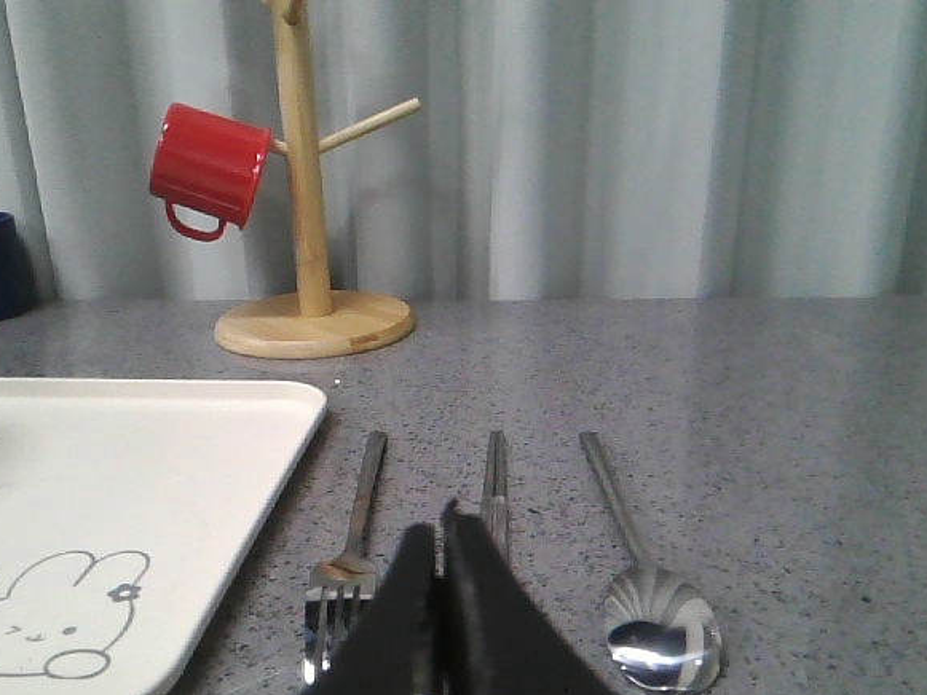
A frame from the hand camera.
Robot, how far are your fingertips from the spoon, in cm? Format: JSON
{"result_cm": 16.2}
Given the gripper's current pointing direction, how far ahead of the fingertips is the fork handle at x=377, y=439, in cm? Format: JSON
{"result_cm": 27.2}
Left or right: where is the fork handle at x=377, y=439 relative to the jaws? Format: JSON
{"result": "left"}
